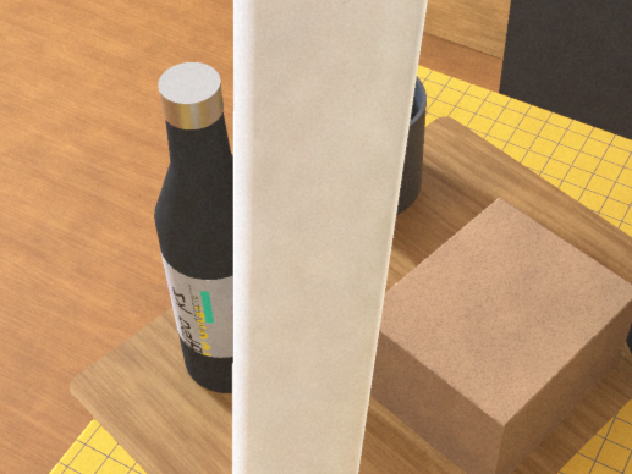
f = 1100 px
distance camera to the box near [498, 340]:
619mm.
the box near [498, 340] distance from the bottle near [198, 221]:
181mm.
distance from point [542, 76] to point [619, 339]:
648mm.
point [542, 76] distance from viewpoint:
1258mm.
measured depth of point [194, 308]:
628mm.
farthest of point [174, 236] and point [290, 470]:
Point [174, 236].
larger camera distance the bottle near [198, 221] or point [349, 334]:
The bottle near [198, 221].
spatial distance point [194, 308] to point [290, 470]:
299mm.
